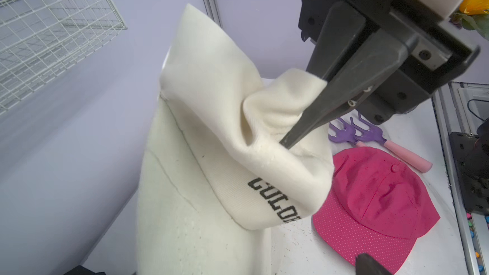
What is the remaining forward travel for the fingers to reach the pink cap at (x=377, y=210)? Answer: roughly 0.212 metres
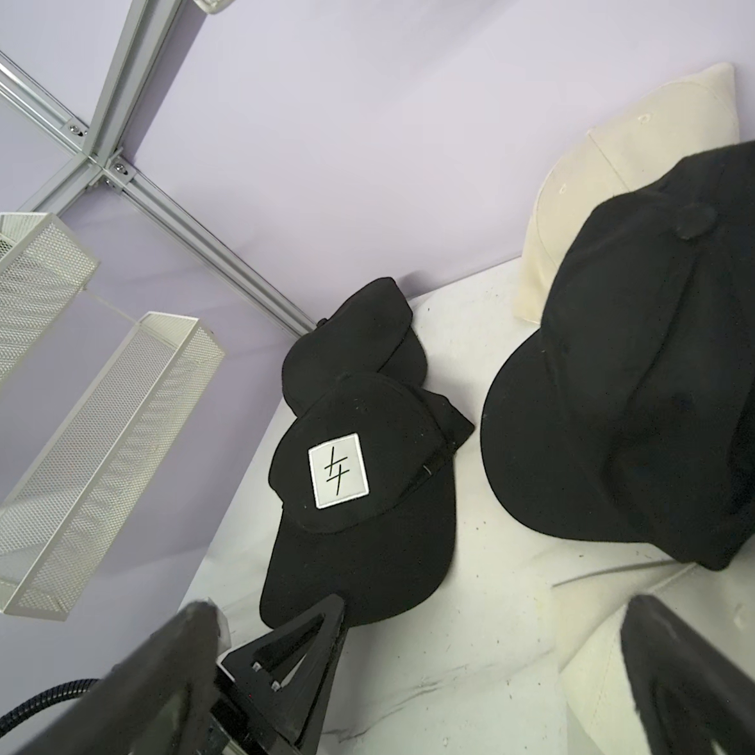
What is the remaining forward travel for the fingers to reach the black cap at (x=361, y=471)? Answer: roughly 0.237 metres
